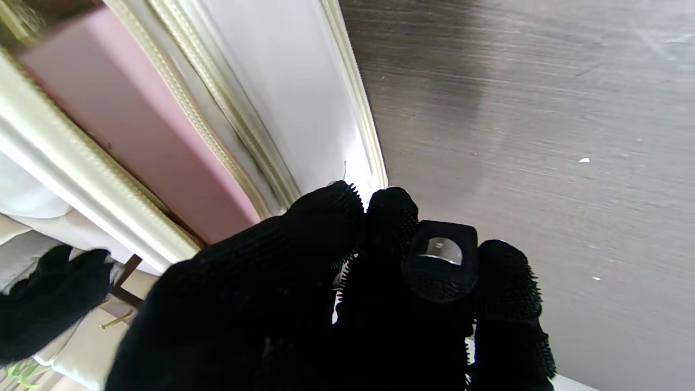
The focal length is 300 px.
[request] How much farther into the scene does point (574, 353) lie than point (221, 270)?
[reply] 286 millimeters
[request] Between point (574, 353) and point (206, 295), what's the distance?
[reply] 452 millimeters
[request] Compared with point (44, 301), is point (438, 39) closer to the camera? True or false?
[reply] true
[request] How much larger is the depth of point (515, 142) than that of point (411, 27)?
[reply] 25 millimeters
[request] what depth is point (206, 295) at
[reply] 62 millimeters
[request] How far is it from point (515, 142) over to point (44, 301)?
[reply] 301 millimeters
[request] Between point (221, 270) and point (438, 39), how far is it?
[reply] 132 millimeters
